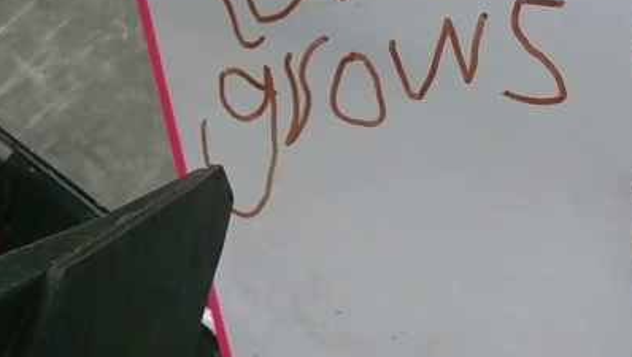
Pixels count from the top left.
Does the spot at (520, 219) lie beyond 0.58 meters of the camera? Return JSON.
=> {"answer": false}
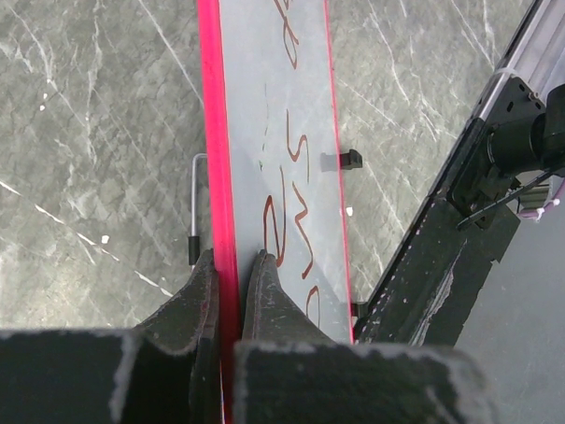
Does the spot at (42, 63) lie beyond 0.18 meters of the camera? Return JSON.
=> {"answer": true}
